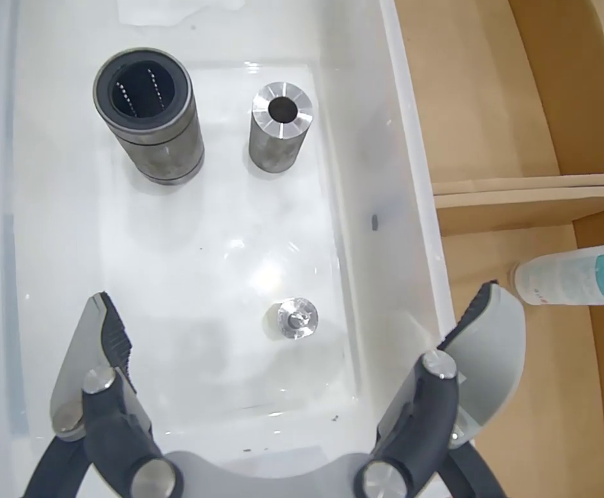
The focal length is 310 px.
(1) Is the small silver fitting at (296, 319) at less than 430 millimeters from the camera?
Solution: Yes
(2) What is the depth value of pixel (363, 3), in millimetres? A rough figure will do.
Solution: 185 millimeters
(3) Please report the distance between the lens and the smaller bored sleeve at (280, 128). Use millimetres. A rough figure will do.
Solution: 193 millimeters
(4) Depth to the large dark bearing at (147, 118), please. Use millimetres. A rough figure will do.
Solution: 160 millimeters
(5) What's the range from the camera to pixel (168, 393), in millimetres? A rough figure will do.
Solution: 199 millimeters
